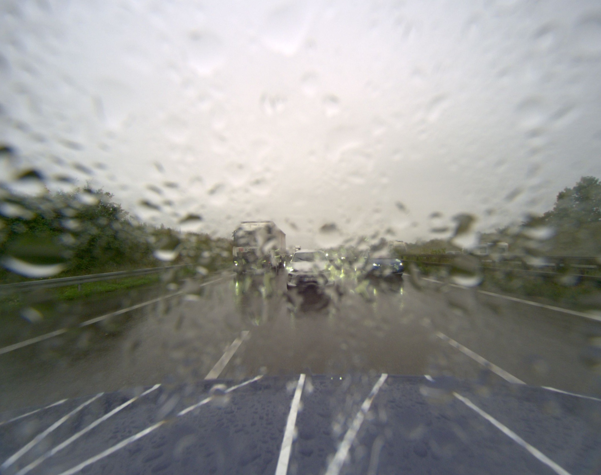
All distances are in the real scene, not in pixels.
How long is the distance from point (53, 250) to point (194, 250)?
59.1ft

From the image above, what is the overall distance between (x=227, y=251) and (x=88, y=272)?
29.1m

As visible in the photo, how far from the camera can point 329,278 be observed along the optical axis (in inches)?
366

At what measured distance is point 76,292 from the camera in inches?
392

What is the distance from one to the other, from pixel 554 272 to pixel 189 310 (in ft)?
44.2

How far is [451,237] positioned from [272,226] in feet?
209

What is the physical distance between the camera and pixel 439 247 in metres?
61.5

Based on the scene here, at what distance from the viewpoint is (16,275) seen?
1050cm

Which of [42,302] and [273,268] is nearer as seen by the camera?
[42,302]

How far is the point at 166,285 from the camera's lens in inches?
597

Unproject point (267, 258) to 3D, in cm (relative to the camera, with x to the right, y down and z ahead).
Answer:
(-225, 148, 1675)

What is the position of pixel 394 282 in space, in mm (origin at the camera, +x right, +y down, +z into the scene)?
(4714, 2253, 11954)

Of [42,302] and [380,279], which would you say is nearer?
[42,302]

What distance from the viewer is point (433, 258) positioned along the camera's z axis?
45.3ft

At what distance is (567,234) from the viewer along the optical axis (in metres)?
33.7

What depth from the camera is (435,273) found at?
41.5 feet

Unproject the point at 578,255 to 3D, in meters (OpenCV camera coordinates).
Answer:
(31.70, 2.06, 27.10)

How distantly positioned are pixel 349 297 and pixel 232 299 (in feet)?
13.6

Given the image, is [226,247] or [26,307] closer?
[26,307]

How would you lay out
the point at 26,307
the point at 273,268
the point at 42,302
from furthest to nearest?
the point at 273,268
the point at 42,302
the point at 26,307

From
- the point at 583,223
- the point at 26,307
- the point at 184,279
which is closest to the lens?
the point at 26,307

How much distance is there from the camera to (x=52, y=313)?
27.9 ft

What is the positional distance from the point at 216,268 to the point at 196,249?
8192 mm
